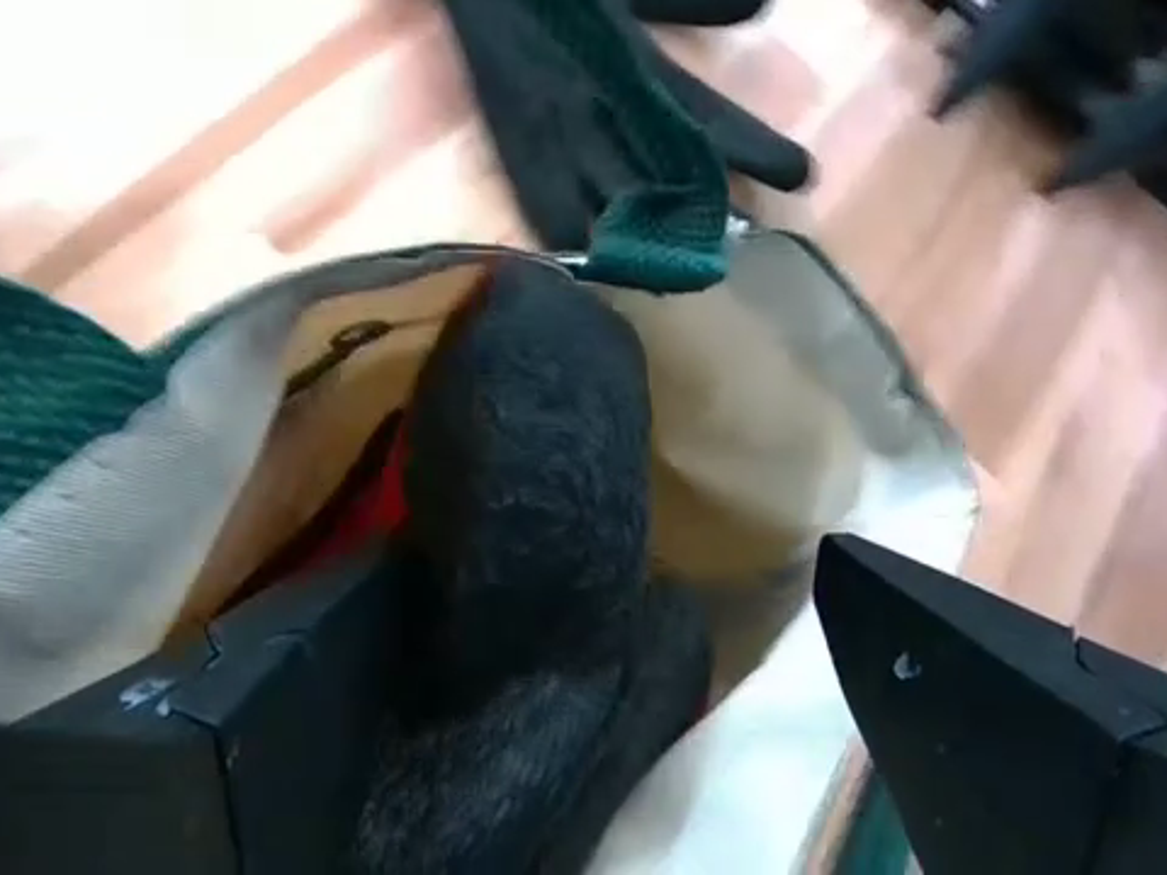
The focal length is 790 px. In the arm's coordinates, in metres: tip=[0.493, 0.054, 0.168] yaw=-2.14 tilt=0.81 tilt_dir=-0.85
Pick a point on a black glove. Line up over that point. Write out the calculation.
Black glove: pixel (523, 526)
Spot straight below the gripper: (614, 582)
Gap right in the picture ≈ -0.014 m
Gap up in the picture ≈ 0.005 m
Picture right, in the arm's axes = (cos(yaw), sin(yaw)) = (cos(-2.14), sin(-2.14)) = (-0.539, -0.842)
Picture up, in the arm's axes = (-sin(yaw), cos(yaw)) = (0.842, -0.539)
Move = gap right × picture right + gap up × picture up = -0.014 × (-0.539, -0.842) + 0.005 × (0.842, -0.539) = (0.012, 0.009) m
Goal = tip + move = (0.493, 0.054) + (0.012, 0.009) = (0.505, 0.063) m
Distance to move = √(0.012² + 0.009²) = 0.015 m
Lined up before moving (within 0.02 m)? 0.015 < 0.02, so yes
